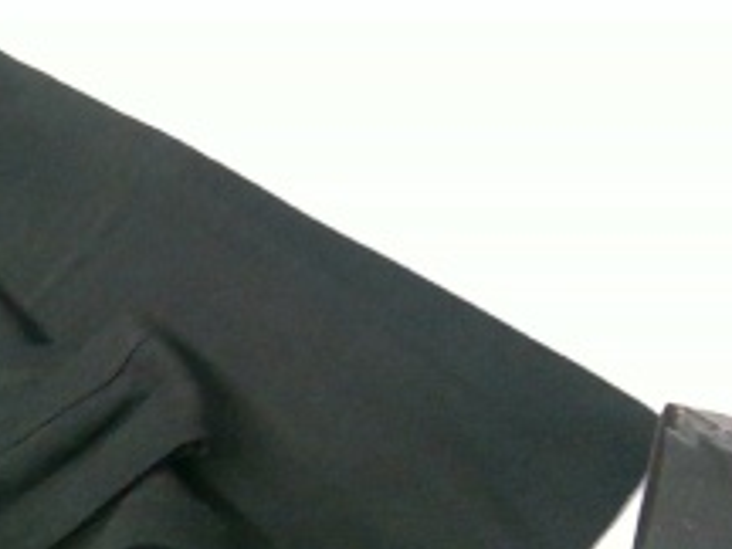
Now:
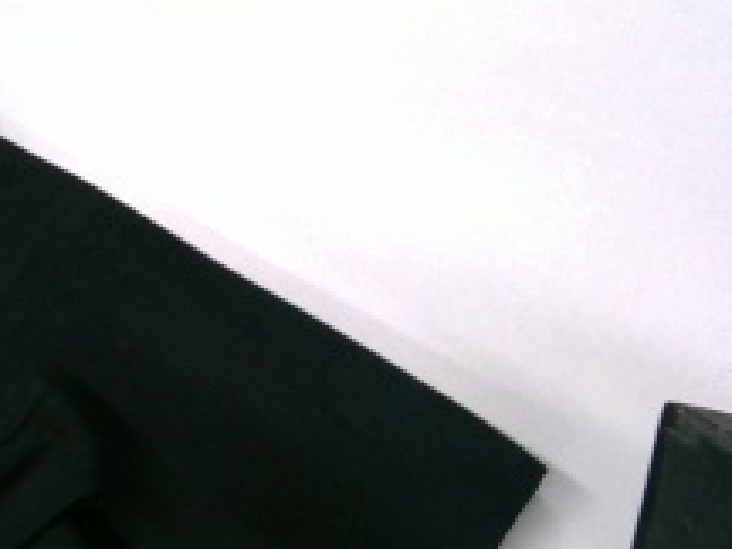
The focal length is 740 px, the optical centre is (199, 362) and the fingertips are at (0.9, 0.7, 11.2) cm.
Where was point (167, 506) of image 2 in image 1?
[267, 458]
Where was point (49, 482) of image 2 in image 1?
[147, 429]
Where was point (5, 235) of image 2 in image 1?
[90, 188]
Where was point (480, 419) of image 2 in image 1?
[601, 379]
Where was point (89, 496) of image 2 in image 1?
[191, 442]
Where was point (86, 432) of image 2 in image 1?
[186, 378]
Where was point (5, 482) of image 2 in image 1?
[102, 427]
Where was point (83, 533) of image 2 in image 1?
[183, 480]
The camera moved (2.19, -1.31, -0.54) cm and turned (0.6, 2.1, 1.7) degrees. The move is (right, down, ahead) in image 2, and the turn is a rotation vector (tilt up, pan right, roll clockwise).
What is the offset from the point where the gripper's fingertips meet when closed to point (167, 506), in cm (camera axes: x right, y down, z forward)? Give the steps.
In image 1: (267, 458)
Lens distortion: small
Corrected for the turn = (267, 458) rotated by (-0.6, -2.1, -1.7) degrees = (243, 464)
Parallax in x = 243 - 167 = 76 px
Pixels from centre = 243 - 199 = 44 px
Depth = (focal length * move right - pixels from centre * move ahead) / parallax = (740 * 2.19 - 44 * (-0.54)) / 76 = (1620.6 - (-23.76)) / 76 = 1644.36 / 76 = 21.6 cm
Right of the camera = (x - centre x) * depth / focal length = (167 - 199) * 21.6 / 740 = -0.9 cm
Down from the camera = (y - centre y) * depth / focal length = (506 - 362) * 21.6 / 740 = 4.2 cm
Offset = (right, down, depth) - fingertips = (-0.9, 4.2, 21.6) - (0.9, 0.7, 11.2) = (-1.8, 3.5, 10.4) cm
Is that point where the fingertips would close? no
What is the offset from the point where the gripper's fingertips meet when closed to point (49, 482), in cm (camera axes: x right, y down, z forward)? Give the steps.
In image 1: (147, 429)
Lens distortion: small
Corrected for the turn = (147, 429) rotated by (-0.6, -2.1, -1.7) degrees = (122, 439)
Parallax in x = 122 - 49 = 73 px
Pixels from centre = 122 - 199 = -77 px
Depth = (focal length * move right - pixels from centre * move ahead) / parallax = (740 * 2.19 - (-77) * (-0.54)) / 73 = (1620.6 - 41.58) / 73 = 1579.02 / 73 = 21.6 cm
Right of the camera = (x - centre x) * depth / focal length = (49 - 199) * 21.6 / 740 = -4.4 cm
Down from the camera = (y - centre y) * depth / focal length = (482 - 362) * 21.6 / 740 = 3.5 cm
Offset = (right, down, depth) - fingertips = (-4.4, 3.5, 21.6) - (0.9, 0.7, 11.2) = (-5.3, 2.8, 10.4) cm
Is that point where the fingertips would close? no
